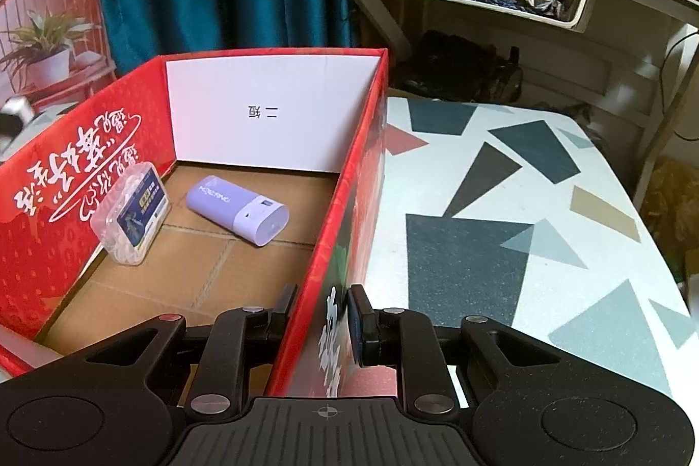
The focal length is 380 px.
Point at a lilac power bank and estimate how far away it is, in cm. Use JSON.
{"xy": [257, 217], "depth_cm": 28.6}
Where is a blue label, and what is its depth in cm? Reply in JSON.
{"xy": [146, 197], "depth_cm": 28.3}
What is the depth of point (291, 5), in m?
0.61
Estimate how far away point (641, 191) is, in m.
0.66
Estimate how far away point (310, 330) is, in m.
0.10
